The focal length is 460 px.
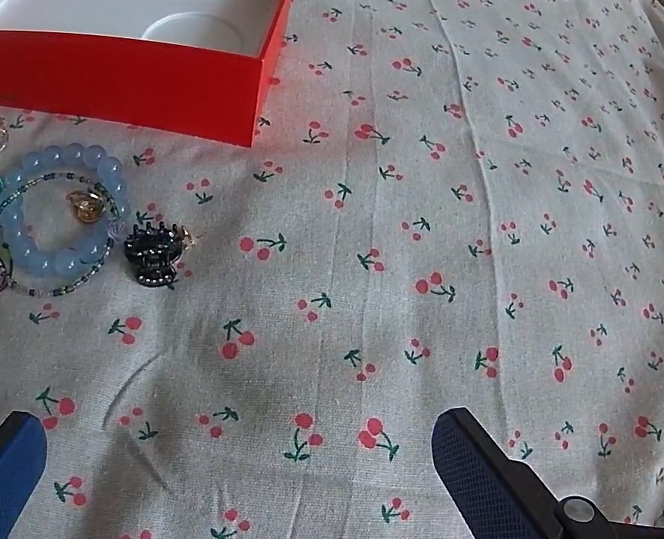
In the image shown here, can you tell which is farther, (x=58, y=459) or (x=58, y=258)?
(x=58, y=258)

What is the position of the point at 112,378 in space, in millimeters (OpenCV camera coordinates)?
(-79, 40, 151)

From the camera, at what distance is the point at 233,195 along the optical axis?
0.649 feet

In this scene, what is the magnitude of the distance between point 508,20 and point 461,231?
0.843 ft

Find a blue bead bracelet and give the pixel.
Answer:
[60, 222]

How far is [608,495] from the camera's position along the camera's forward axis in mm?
174

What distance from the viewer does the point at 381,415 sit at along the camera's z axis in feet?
0.549

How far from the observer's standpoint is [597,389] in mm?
204

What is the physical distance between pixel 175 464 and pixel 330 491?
0.177ft

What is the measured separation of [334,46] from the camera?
0.865 ft

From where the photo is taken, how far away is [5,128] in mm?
189

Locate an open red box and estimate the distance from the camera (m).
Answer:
(119,74), 0.177 m

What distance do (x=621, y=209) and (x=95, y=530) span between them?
336mm

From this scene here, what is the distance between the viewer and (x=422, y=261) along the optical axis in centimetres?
20.8

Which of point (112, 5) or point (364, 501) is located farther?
point (112, 5)

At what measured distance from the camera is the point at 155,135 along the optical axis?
0.206 meters

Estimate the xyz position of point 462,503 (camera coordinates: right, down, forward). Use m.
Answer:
(0.032, 0.052, 0.093)

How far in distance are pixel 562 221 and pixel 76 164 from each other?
0.259 m

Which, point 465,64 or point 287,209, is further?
point 465,64
